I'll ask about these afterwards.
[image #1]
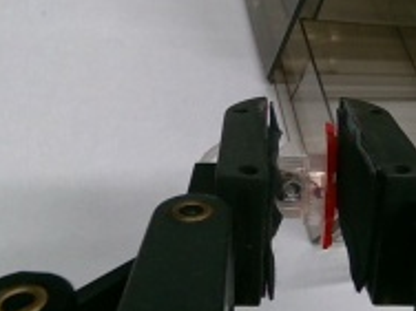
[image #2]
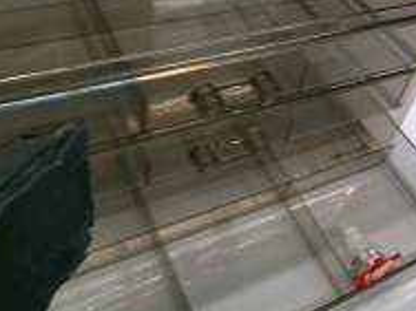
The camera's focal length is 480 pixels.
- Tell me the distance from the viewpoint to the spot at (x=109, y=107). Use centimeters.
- 17.4cm.
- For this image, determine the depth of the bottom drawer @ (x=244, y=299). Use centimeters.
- 22.5cm.
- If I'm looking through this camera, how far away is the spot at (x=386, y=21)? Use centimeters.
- 19.8cm.
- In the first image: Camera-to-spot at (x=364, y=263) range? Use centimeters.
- 8.4cm.
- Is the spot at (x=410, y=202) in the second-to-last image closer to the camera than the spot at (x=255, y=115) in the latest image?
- Yes.
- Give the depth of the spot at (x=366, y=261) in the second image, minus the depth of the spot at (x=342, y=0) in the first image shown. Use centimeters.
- 4.5cm.
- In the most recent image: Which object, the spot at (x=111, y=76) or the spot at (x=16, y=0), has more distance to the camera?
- The spot at (x=16, y=0).
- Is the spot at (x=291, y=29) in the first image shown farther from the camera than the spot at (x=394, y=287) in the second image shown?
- No.
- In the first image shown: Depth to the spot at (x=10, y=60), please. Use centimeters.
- 19.9cm.
